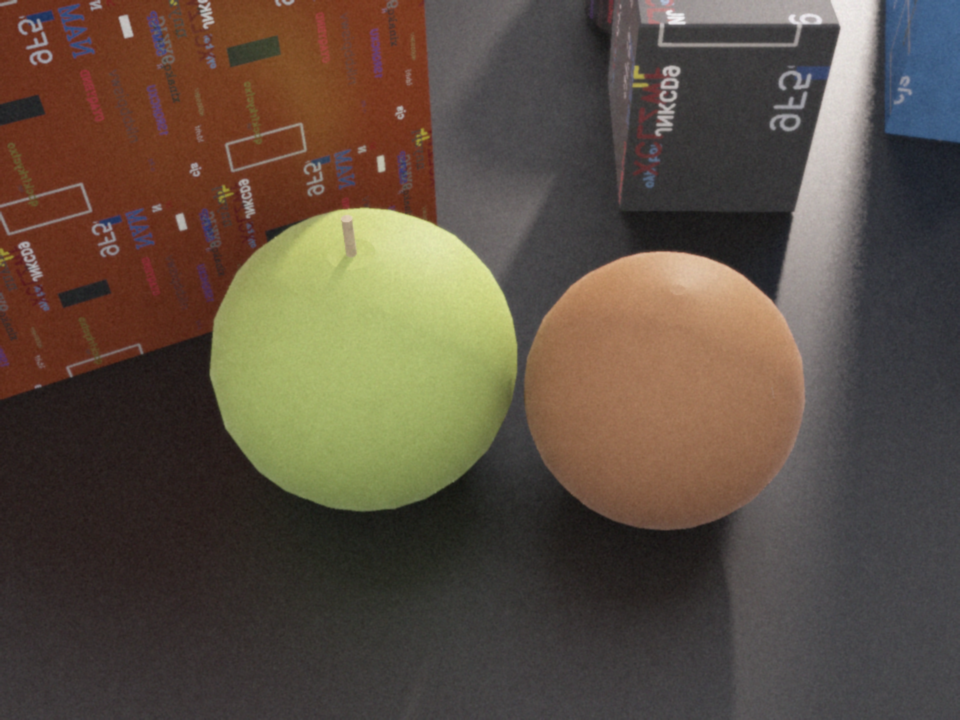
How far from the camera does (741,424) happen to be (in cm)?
22.9

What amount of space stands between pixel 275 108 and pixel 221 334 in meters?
0.069

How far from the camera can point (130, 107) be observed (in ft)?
0.862

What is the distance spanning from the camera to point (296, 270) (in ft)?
0.789

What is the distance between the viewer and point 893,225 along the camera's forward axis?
352 mm

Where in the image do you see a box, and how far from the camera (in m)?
[717, 101], 0.326 m

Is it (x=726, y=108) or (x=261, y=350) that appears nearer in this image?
(x=261, y=350)

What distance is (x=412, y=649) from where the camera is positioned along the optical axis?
0.823 feet

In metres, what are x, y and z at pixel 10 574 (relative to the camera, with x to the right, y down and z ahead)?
(-0.117, 0.053, 0.266)

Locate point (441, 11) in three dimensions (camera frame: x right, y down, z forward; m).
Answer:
(-0.016, -0.147, 0.451)

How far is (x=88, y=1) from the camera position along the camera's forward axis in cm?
24.1

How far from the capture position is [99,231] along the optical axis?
11.11 inches

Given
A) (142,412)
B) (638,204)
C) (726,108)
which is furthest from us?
(638,204)

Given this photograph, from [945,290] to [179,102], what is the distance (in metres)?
0.232

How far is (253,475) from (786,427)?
0.138m

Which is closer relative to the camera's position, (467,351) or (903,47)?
(467,351)

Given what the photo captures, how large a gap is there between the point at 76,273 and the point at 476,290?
115 mm

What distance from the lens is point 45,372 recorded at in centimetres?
30.6
